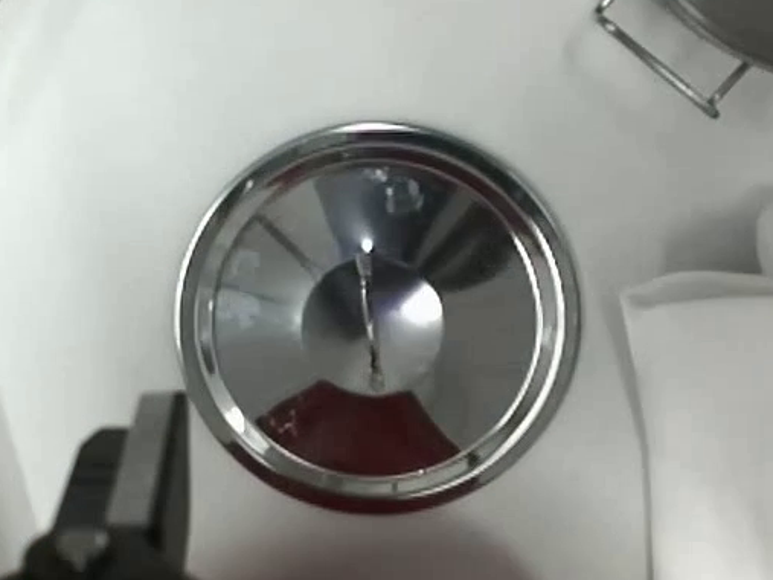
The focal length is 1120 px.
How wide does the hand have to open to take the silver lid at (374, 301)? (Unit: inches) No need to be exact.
The physical width of the silver lid at (374, 301) comes out to 4 inches.

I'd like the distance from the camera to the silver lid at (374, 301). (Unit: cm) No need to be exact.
The distance between the lens and the silver lid at (374, 301) is 28 centimetres.

